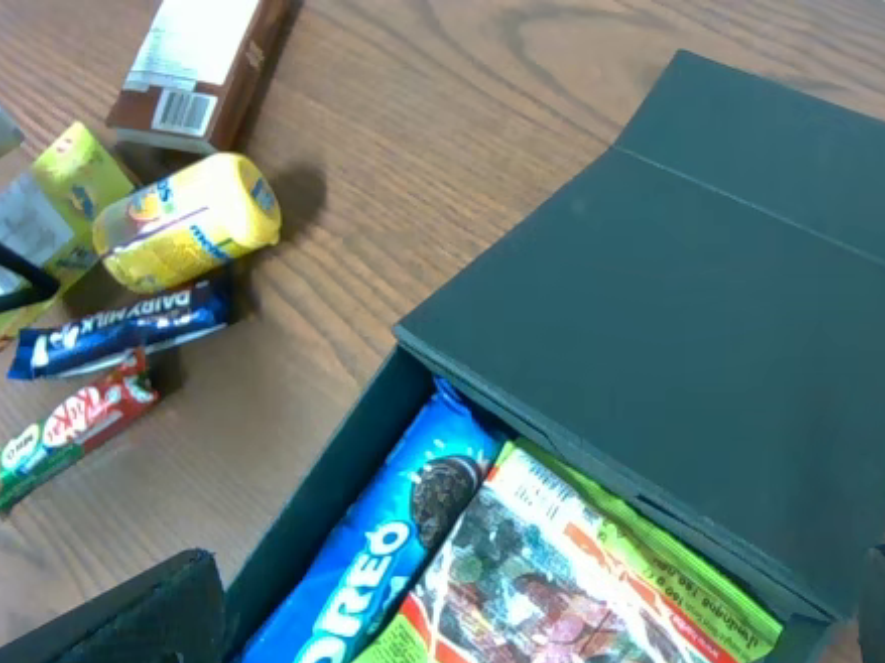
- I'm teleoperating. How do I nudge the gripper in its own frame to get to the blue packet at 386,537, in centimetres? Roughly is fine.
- Left: 6 centimetres, down: 12 centimetres, forward: 16 centimetres
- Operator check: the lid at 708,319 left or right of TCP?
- Right
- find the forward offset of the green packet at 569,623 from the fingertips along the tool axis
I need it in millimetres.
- 135 millimetres
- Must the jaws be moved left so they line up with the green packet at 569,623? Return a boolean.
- False
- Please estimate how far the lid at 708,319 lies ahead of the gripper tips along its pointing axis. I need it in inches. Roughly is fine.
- 8 inches
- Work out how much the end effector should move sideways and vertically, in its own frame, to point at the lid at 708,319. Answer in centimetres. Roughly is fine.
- Right: 8 centimetres, down: 3 centimetres
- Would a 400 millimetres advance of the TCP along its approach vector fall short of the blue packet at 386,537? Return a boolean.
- False
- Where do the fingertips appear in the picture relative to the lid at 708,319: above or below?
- Below
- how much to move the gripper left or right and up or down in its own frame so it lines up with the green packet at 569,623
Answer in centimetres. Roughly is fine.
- Right: 2 centimetres, down: 15 centimetres
